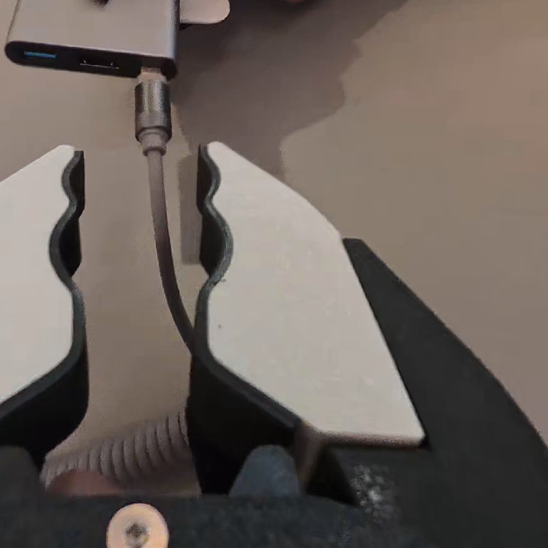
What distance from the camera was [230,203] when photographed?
0.10 meters

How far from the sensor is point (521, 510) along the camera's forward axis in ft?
0.23

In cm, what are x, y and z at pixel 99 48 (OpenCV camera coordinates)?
(-5.6, -7.2, 14.3)

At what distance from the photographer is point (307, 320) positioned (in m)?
0.08

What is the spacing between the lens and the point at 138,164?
245mm

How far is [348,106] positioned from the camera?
0.778 feet

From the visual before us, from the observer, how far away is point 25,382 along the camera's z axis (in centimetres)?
6.5

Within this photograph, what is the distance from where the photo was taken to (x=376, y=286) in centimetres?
9.2

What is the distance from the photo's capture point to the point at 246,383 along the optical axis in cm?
7.2

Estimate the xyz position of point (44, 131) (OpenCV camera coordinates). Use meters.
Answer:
(-0.136, -0.083, 0.264)

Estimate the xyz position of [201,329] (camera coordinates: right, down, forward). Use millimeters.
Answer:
(-12, 8, 78)

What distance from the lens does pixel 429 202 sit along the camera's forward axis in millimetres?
217
